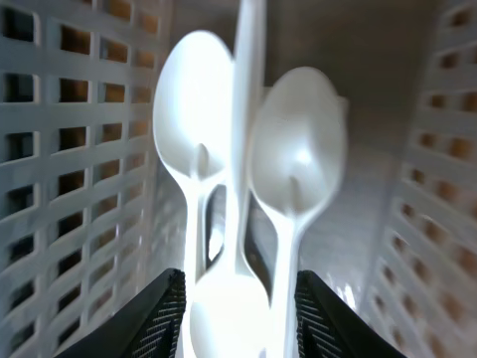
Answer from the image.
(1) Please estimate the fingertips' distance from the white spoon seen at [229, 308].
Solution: That's about 2.4 in.
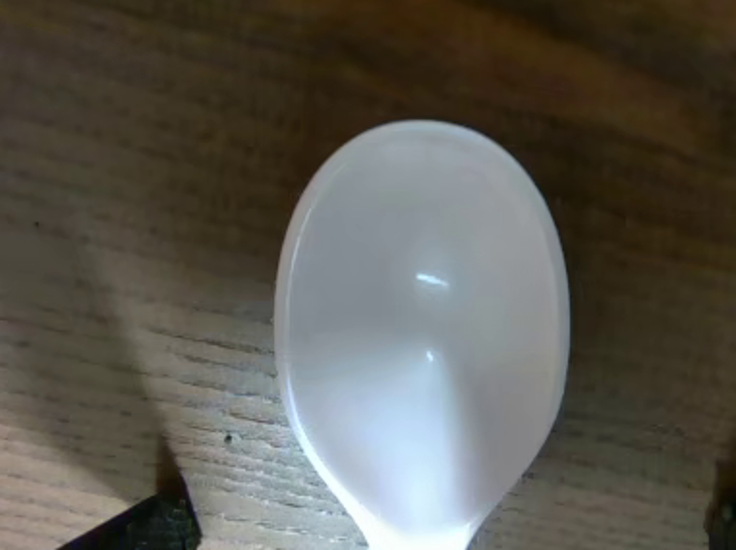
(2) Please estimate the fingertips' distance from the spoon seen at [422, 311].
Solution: That's about 1.6 in.
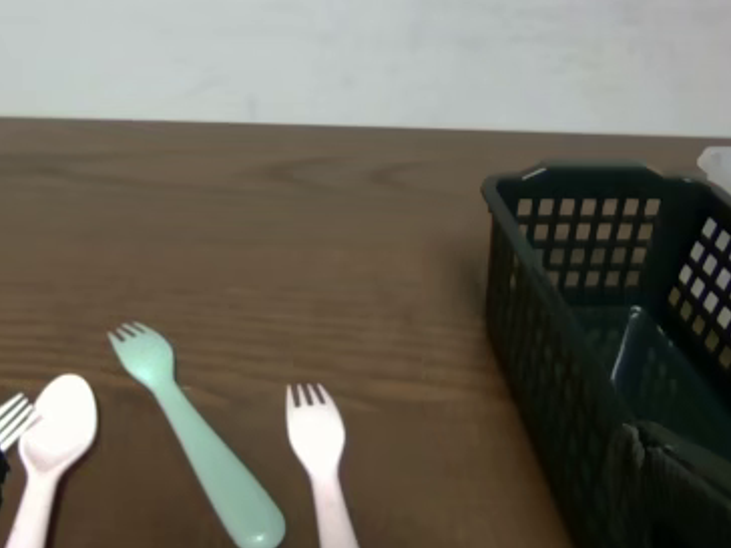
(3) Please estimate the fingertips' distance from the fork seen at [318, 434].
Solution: That's about 8.4 in.
